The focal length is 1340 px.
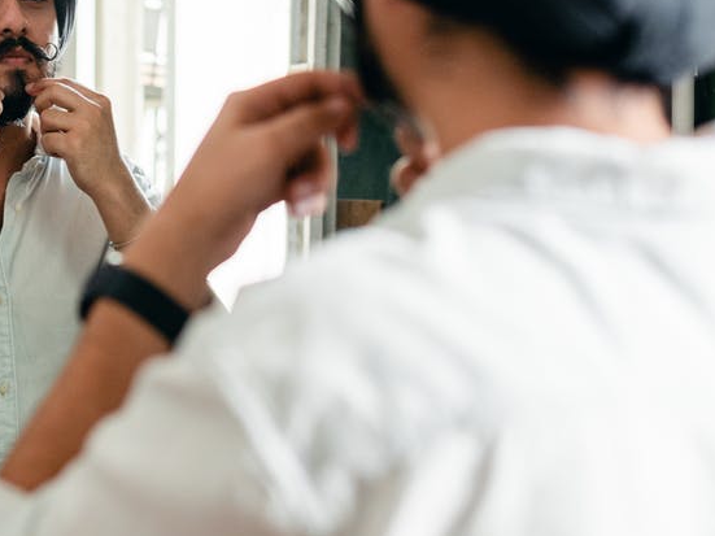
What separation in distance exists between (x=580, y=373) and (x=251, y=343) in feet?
0.38

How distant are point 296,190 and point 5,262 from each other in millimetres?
445

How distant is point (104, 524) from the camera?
49 centimetres

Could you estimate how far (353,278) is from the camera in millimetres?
483

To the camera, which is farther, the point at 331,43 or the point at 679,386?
the point at 331,43

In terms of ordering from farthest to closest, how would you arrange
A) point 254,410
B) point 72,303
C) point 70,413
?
point 72,303 > point 70,413 > point 254,410

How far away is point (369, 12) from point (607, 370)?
0.67 ft

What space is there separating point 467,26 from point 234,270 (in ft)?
1.88

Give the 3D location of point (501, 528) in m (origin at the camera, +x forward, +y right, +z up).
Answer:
(0.47, 0.05, -0.09)

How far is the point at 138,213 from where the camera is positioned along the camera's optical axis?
1.08 m

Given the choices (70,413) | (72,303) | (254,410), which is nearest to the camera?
(254,410)

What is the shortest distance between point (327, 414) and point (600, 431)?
10 centimetres

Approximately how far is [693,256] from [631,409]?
8 centimetres

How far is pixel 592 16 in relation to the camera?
0.54 metres

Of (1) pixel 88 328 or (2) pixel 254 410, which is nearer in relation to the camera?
(2) pixel 254 410

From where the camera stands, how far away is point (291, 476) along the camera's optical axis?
1.50 feet

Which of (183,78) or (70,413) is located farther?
(183,78)

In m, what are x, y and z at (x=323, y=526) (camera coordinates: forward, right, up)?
(0.47, -0.01, -0.09)

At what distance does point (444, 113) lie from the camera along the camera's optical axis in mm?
591

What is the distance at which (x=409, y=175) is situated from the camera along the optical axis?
75 centimetres

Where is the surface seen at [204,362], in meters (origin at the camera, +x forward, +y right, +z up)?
(0.48, -0.05, -0.03)

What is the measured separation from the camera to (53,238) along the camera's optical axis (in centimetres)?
106

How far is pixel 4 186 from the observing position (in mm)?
1045
